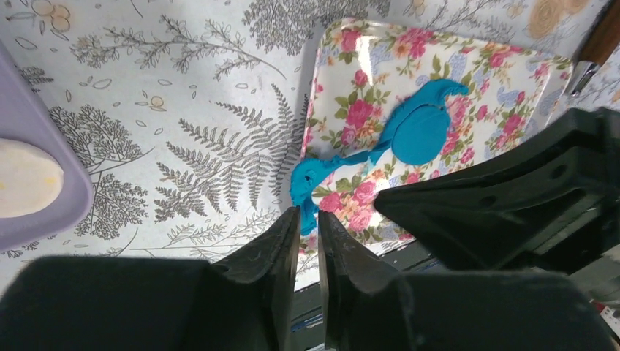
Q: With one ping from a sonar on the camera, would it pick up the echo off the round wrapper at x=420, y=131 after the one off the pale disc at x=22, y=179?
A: yes
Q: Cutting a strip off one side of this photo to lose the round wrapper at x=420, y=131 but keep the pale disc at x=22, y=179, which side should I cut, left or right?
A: right
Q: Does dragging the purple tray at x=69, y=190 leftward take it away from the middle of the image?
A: yes
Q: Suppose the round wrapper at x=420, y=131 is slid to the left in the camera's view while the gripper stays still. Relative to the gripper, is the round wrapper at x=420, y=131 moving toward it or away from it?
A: toward it
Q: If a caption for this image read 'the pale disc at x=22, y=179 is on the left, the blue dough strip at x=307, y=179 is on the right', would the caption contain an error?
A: no
